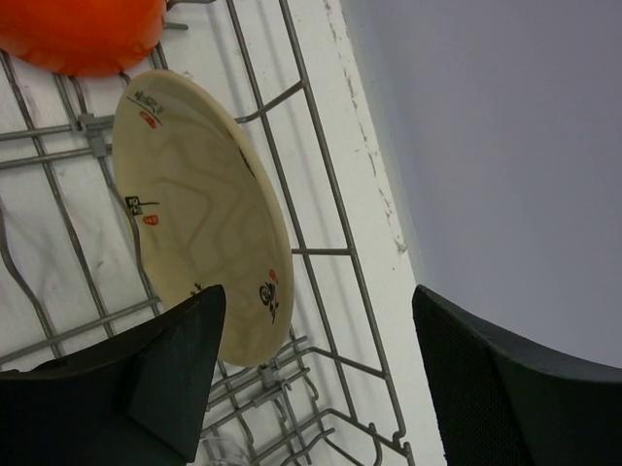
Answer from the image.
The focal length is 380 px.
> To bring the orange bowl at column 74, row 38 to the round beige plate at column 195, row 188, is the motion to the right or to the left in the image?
right
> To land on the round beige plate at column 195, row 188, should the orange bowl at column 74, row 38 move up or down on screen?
down
